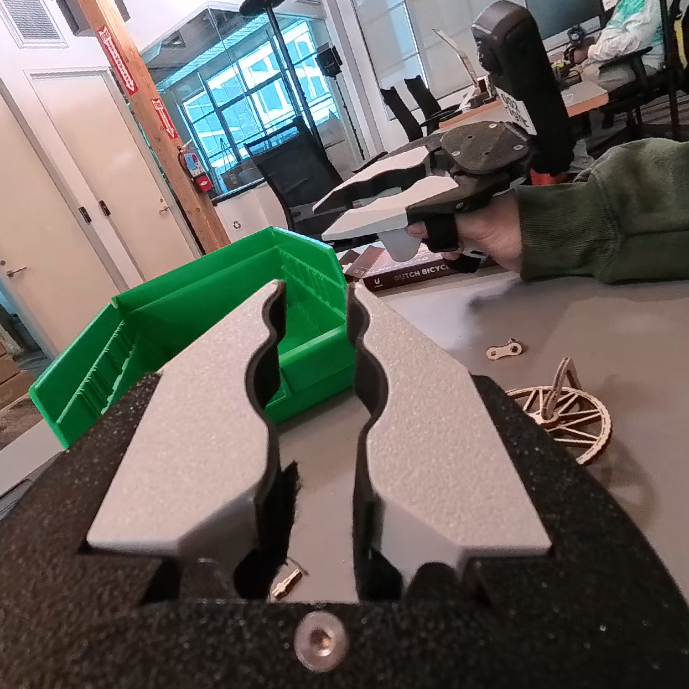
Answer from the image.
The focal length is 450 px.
Going by depth from the camera, is the dark box at x=412, y=275 the nearer one relative to the tiny wooden peg at x=286, y=584? Answer yes or no. no
Depth-wise, how much farther is the green bin at x=173, y=302 than the wooden spoked wheel at x=567, y=419? I need it in meters. 0.31 meters
Is the grey table at x=676, y=376 less than 0.1 meters out from the lens? Answer yes or no. no
Which would the camera see as farther away: pixel x=338, y=331 or pixel x=114, y=545? pixel x=338, y=331
How much distance separates the camera from pixel x=631, y=41? I need it in meters. 2.33 meters
What's the camera's distance to pixel x=630, y=154? I need it in meters. 0.33 meters
depth of pixel x=143, y=0
I need it in meters. 4.16 meters
